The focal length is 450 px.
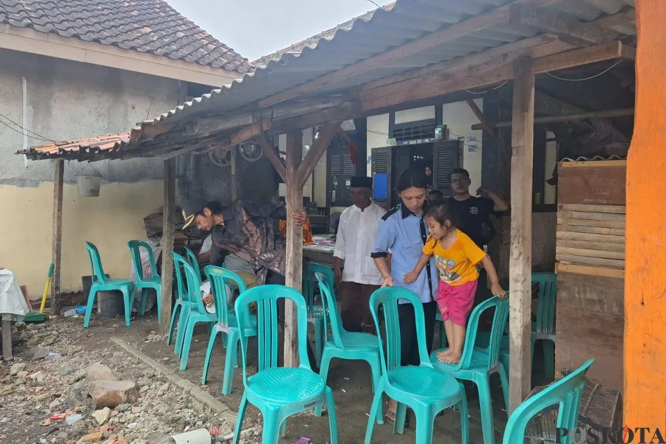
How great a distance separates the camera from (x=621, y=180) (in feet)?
9.25

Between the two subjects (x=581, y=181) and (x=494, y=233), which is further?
(x=494, y=233)

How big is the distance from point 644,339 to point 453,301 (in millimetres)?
2017

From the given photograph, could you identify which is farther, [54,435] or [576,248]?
[54,435]

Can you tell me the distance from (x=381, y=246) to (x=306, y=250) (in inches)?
108

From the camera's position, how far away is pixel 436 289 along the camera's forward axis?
356 centimetres

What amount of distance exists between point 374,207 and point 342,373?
1716mm

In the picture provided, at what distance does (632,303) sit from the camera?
1379 millimetres

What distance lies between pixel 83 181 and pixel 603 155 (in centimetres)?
709

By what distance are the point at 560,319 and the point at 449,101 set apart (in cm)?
341

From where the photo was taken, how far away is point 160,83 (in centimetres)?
882

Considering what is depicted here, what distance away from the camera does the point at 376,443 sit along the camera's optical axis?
10.7ft

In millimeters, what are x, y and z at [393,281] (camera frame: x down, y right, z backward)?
(472, 476, -3578)

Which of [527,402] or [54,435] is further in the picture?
[54,435]

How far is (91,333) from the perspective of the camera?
20.6 feet

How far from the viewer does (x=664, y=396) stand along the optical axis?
4.33 ft

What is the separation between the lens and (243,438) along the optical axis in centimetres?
336

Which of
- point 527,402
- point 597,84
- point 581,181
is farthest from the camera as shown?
point 597,84

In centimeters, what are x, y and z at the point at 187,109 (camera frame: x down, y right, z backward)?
(-99, -127, -397)

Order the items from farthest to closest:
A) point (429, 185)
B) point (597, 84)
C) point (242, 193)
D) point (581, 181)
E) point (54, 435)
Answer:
point (242, 193) > point (429, 185) > point (597, 84) > point (54, 435) > point (581, 181)

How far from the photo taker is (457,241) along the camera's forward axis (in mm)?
3332

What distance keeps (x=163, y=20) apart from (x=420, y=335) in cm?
960

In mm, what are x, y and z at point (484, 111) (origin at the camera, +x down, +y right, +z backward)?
(-1714, 2362, -7039)
